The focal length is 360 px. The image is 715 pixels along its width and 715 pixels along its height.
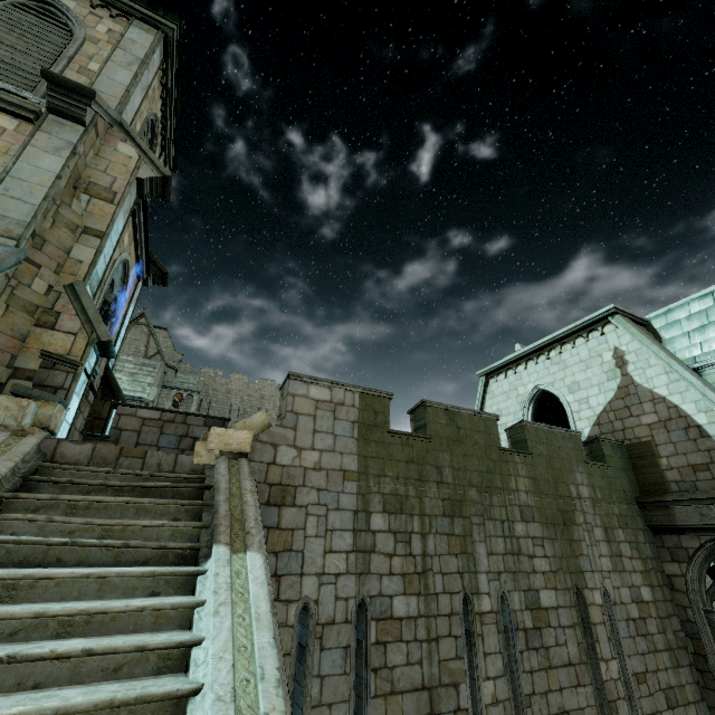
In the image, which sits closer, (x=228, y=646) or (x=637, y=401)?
(x=228, y=646)

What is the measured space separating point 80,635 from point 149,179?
9.56 metres

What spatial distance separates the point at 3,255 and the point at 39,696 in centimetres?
640

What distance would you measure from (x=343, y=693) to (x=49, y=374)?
713 centimetres

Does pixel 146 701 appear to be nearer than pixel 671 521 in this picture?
Yes

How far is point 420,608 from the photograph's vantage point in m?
6.35

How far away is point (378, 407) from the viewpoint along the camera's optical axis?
25.0 feet

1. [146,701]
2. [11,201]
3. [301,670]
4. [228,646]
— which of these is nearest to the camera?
[146,701]

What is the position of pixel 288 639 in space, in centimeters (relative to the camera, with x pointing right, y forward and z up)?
(-102, 530, -419)

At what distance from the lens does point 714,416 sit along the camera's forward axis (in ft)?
30.9

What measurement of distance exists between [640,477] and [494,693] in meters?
7.73

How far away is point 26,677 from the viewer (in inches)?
99.7

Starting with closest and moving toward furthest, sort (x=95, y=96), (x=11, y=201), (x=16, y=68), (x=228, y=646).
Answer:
(x=228, y=646)
(x=11, y=201)
(x=95, y=96)
(x=16, y=68)

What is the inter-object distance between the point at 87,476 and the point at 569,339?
14.9 metres

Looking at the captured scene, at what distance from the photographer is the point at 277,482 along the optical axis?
20.0 ft

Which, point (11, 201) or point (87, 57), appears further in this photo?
point (87, 57)

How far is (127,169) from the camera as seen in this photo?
8695 millimetres

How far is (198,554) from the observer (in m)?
4.04

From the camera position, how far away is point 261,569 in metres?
3.78

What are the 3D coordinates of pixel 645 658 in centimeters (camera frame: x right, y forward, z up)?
(658, 818, -689)

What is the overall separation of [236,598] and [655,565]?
11520mm

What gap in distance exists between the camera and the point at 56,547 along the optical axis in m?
3.51

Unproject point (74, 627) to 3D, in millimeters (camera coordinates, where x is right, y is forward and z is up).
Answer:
(-2324, 2934, -2214)
